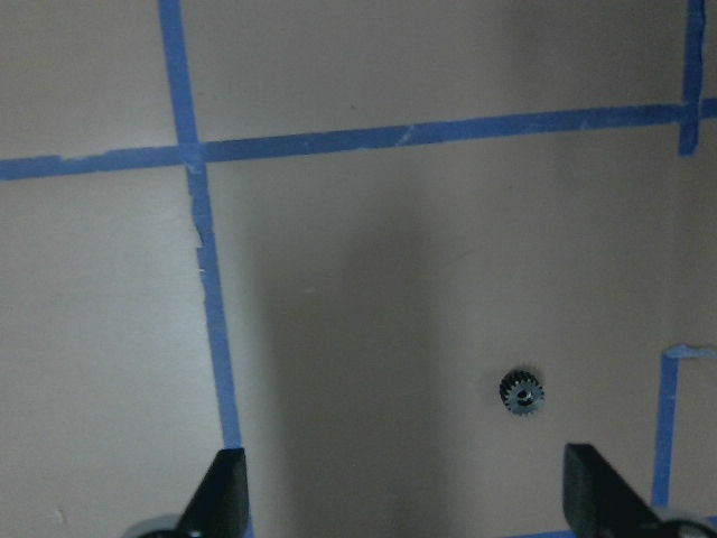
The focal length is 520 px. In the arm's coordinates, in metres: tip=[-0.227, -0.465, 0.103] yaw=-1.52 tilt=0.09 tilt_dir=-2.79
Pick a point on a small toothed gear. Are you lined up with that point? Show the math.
Small toothed gear: pixel (521, 391)
Where the gripper would land: (379, 334)
Offset right in the picture ≈ 0.076 m
Offset up in the picture ≈ -0.034 m
Picture right, in the arm's axes = (cos(yaw), sin(yaw)) = (cos(-1.52), sin(-1.52)) = (0.051, -0.999)
Picture up, in the arm's axes = (-sin(yaw), cos(yaw)) = (0.999, 0.051)
Move = offset right × picture right + offset up × picture up = 0.076 × (0.051, -0.999) + (-0.034) × (0.999, 0.051) = (-0.030, -0.078) m
Goal = tip + move = (-0.227, -0.465) + (-0.030, -0.078) = (-0.257, -0.543) m
Distance to move = √((-0.030)² + (-0.078)²) = 0.084 m
Lined up (within 0.02 m)? 0.084 ≥ 0.02, so no
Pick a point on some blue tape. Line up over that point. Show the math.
Blue tape: pixel (698, 44)
Where the gripper would land: (379, 334)
Offset right in the picture ≈ 0.153 m
Offset up in the picture ≈ 0.140 m
Picture right, in the arm's axes = (cos(yaw), sin(yaw)) = (cos(-1.52), sin(-1.52)) = (0.051, -0.999)
Picture up, in the arm's axes = (-sin(yaw), cos(yaw)) = (0.999, 0.051)
Move = offset right × picture right + offset up × picture up = 0.153 × (0.051, -0.999) + 0.140 × (0.999, 0.051) = (0.148, -0.146) m
Goal = tip + move = (-0.227, -0.465) + (0.148, -0.146) = (-0.079, -0.611) m
Distance to move = √(0.148² + (-0.146)²) = 0.208 m
Lined up before the move (within 0.02 m)? 0.208 ≥ 0.02, so no
